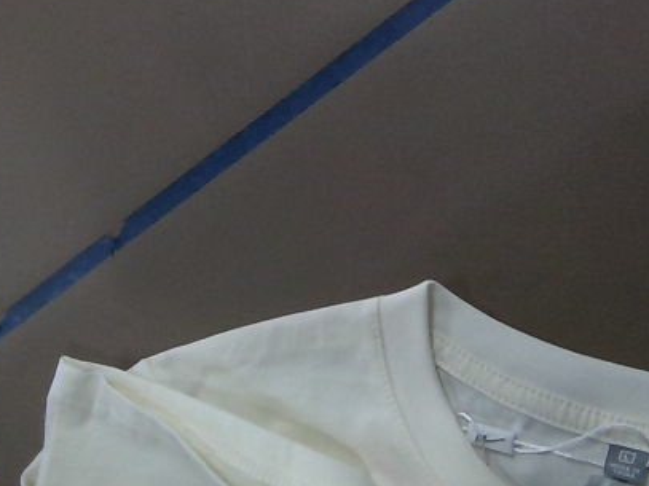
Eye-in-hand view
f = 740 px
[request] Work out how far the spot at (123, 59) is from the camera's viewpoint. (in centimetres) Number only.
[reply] 33.8
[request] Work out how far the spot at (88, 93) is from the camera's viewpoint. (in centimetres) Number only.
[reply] 34.4
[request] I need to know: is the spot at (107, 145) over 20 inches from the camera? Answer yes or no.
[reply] no
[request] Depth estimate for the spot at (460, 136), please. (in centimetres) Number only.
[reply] 28.4
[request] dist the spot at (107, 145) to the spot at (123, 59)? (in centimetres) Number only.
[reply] 4.0
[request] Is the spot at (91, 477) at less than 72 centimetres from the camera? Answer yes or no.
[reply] yes
